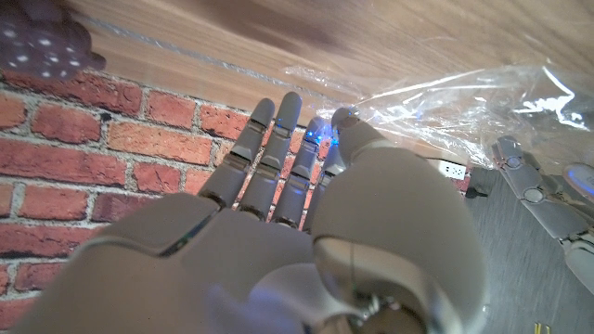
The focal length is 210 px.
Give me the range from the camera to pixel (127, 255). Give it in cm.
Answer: 5.3 cm.
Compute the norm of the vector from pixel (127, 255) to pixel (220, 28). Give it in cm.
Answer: 16.6 cm.
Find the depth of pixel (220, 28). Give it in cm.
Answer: 16.1 cm.
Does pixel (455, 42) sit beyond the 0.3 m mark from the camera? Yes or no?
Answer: No.
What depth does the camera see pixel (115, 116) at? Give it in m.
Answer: 0.405 m.
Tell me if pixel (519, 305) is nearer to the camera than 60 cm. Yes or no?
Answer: No.
